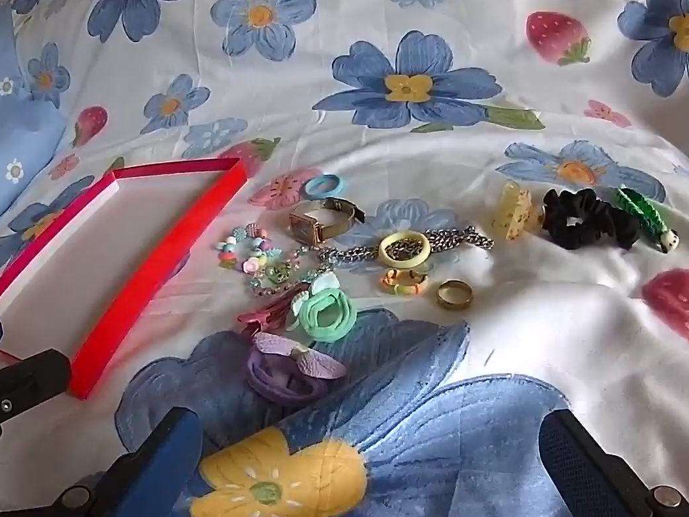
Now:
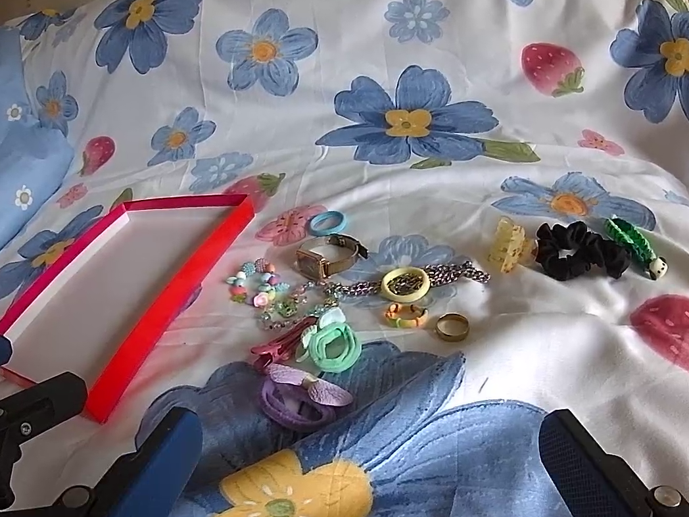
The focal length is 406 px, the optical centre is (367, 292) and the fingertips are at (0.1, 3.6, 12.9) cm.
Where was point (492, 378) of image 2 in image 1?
[498, 350]
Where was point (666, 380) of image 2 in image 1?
[682, 358]
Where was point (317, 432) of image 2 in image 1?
[307, 408]
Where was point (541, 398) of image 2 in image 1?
[551, 374]
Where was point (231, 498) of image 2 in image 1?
[212, 480]
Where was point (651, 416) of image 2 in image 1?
[667, 396]
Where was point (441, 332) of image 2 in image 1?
[443, 300]
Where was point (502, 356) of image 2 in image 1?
[509, 327]
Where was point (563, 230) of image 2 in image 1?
[572, 197]
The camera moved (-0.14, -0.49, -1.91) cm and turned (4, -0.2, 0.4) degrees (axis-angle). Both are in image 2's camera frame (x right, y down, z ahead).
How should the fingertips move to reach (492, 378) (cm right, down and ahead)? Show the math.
Same point in image 1: (498, 350)
Lens distortion: small
Without the rotation = (498, 350) rotated by (-4, 0.2, -0.4) degrees = (502, 378)
Shift in x = 502 - 492 = 10 px
Pixels from centre = 502 - 367 = 135 px
Depth = (focal length * move right - pixels from centre * move ahead) / shift = (406 * (-0.14) - 135 * (-1.91)) / 10 = (-56.84 - (-257.85)) / 10 = 201.01 / 10 = 20.1 cm
Right of the camera ≈ 6.5 cm
Down from the camera ≈ 4.5 cm
From the fingertips = (right, down, depth) - fingertips = (6.5, 4.5, 20.1) - (0.1, 3.6, 12.9) = (6.4, 0.9, 7.2) cm
Between the fingers? no
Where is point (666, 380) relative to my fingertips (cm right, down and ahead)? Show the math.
Same point in image 1: (682, 358)
Lens distortion: too large to triangulate
Depth by eye ≈ 18.9 cm
Right of the camera ≈ 17.8 cm
Down from the camera ≈ 5.2 cm
From the fingertips = (right, down, depth) - fingertips = (17.8, 5.2, 18.9) - (0.1, 3.6, 12.9) = (17.7, 1.6, 6.0) cm
Between the fingers? no
